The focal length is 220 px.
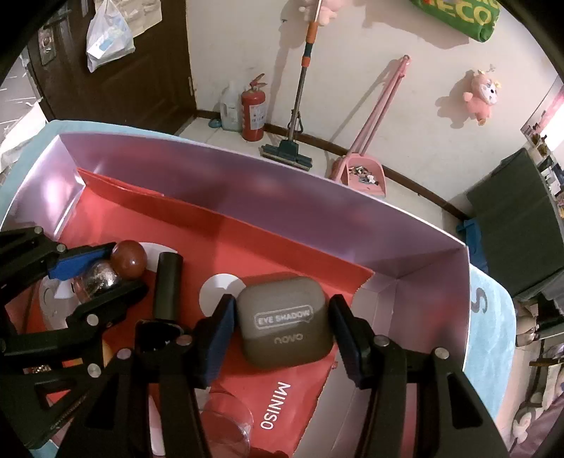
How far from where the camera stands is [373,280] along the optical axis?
0.141 meters

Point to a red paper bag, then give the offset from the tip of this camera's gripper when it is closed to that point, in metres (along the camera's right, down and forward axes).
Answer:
(289, 243), offset (0.003, -0.037, -0.014)

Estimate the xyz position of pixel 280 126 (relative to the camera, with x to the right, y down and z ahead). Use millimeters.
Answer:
(-11, -681, 1115)

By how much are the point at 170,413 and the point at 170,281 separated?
84 millimetres

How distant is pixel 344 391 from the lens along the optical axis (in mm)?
112

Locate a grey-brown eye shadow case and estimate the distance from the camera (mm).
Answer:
(284,322), 102 mm

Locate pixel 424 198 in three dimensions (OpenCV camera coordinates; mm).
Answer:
(924, -298, 1160)

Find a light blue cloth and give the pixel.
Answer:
(494,338)

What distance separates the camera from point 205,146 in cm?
8.6

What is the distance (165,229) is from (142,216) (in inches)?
1.01

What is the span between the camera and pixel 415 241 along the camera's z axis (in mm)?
96

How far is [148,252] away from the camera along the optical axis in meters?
0.130

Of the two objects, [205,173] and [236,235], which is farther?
[236,235]

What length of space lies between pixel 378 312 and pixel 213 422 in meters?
0.122

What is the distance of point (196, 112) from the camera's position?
1.153 metres

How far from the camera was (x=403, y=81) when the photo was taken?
0.618 m

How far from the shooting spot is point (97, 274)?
0.310 feet

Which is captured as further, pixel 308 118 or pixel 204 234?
pixel 308 118

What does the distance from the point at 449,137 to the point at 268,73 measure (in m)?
0.955

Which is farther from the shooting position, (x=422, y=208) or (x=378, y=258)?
(x=422, y=208)
